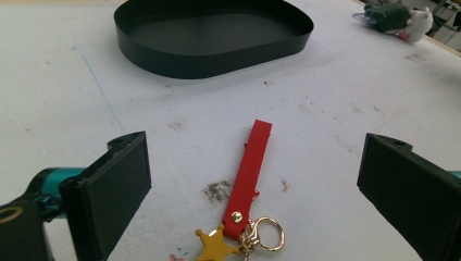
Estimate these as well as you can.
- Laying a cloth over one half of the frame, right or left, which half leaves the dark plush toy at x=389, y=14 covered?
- right
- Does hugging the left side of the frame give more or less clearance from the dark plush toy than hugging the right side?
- more
